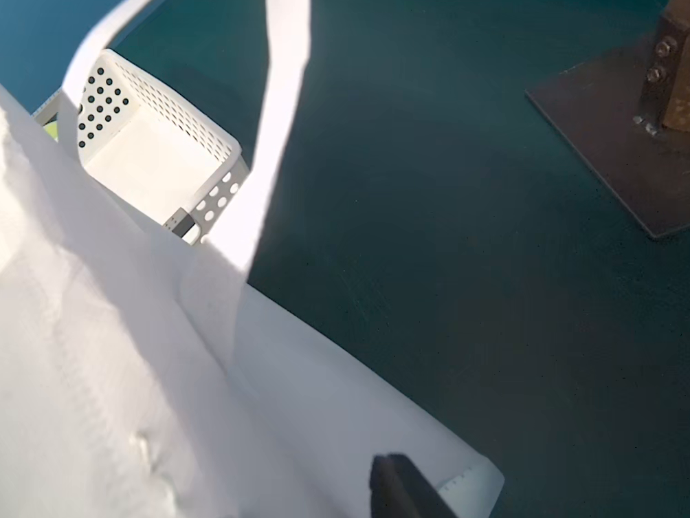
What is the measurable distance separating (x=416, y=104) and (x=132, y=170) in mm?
318

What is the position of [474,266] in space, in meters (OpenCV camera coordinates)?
(0.085, 0.003, 0.353)

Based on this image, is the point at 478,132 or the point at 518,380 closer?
the point at 518,380

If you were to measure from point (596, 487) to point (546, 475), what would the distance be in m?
0.02

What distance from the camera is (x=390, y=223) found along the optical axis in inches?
15.13

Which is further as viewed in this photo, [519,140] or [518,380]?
[519,140]

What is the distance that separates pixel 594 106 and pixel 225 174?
279 millimetres

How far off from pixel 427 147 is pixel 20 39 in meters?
0.59

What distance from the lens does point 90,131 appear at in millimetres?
524

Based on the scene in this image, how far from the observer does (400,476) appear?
0.290 ft

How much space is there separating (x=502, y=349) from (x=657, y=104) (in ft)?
0.60

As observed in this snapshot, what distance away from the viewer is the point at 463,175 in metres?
0.39

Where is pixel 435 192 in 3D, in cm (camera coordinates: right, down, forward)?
(6.6, -5.0, 38.8)

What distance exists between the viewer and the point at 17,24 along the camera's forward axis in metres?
0.56

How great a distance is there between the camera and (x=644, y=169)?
357 millimetres

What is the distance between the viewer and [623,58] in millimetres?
405

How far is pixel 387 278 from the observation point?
1.187ft

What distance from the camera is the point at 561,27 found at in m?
0.44

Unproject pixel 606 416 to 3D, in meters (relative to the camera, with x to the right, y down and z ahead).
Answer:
(0.136, 0.078, 0.297)

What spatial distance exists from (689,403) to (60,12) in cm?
77.6
